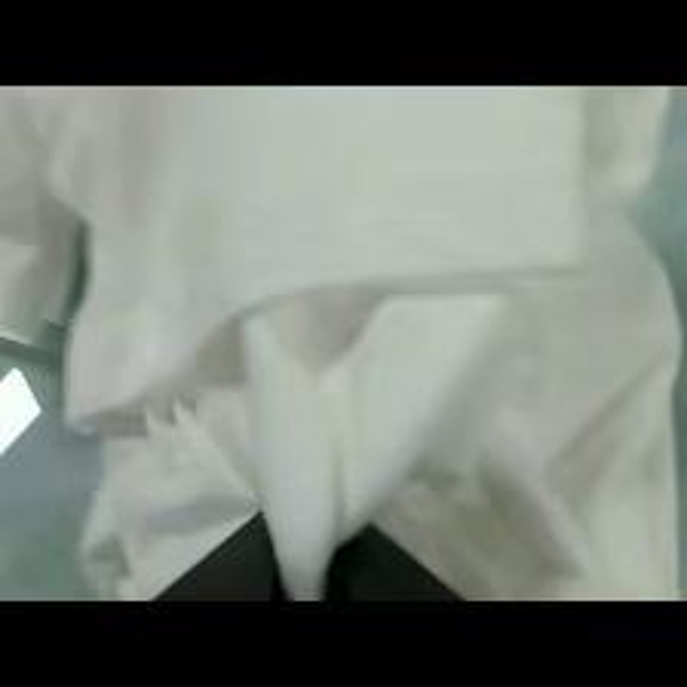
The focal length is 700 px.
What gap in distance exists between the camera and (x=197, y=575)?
141mm
